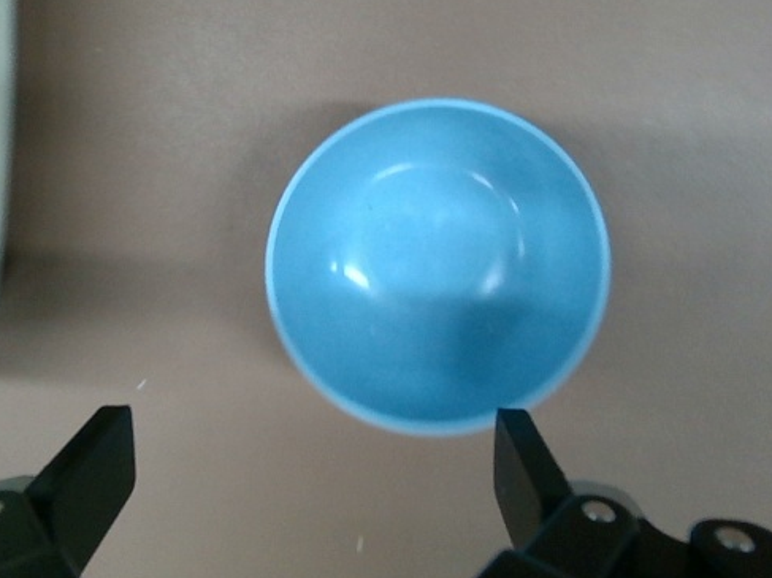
In the wrist camera image, pointing straight at the blue bowl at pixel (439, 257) requires the gripper to move up.
For the fingertips to be even with the blue bowl, the arm must advance 12.4 centimetres.
With respect to the gripper tips, the lateral displacement of the blue bowl is 5.1 centimetres right.
